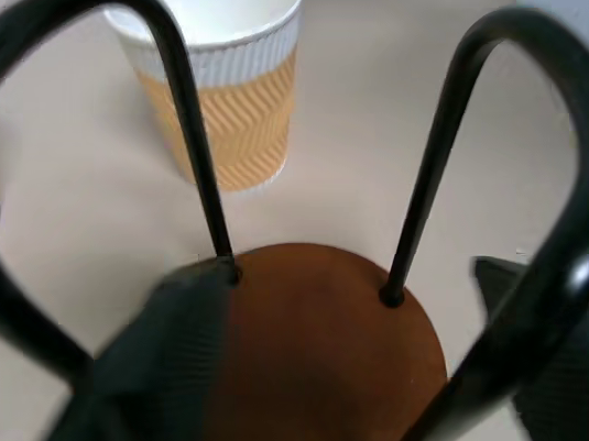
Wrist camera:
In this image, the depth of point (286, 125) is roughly 8.3 inches.
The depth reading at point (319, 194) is 8.7 inches.
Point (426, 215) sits 4.9 inches from the camera.
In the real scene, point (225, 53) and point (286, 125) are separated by 2.5 inches, point to point.
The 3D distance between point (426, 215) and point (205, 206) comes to 2.8 inches.
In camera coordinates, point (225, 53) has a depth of 6.1 inches.
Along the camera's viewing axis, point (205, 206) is 5.7 inches out.
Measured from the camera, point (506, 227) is 8.0 inches away.
